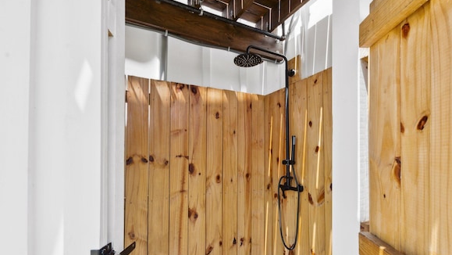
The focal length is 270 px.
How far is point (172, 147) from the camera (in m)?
1.489
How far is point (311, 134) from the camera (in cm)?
141.1
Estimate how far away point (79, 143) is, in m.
0.531
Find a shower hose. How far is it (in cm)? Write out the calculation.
Location: (297, 210)
Endpoints: (288, 249), (292, 164)
Size in the image = √((292 - 288)² + (249 - 164)²) = 85 px
True size ≈ 49.1 cm
Depth = focal length · true size / size in the image = 270 · 49.1 / 85 = 156.0 cm
